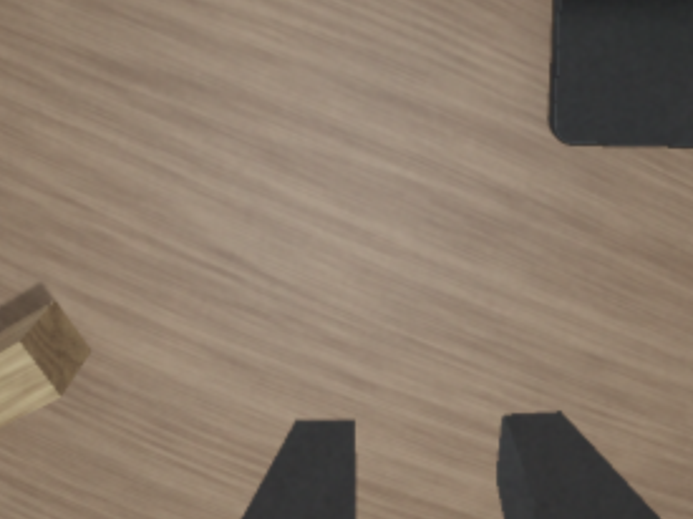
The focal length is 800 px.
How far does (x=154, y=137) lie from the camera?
1.099 feet

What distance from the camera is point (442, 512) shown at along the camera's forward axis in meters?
0.404

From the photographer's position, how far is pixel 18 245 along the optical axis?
0.357 meters

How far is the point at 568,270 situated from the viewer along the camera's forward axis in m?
0.350

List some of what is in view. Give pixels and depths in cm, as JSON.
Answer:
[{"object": "block", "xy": [11, 374], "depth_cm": 33.3}]
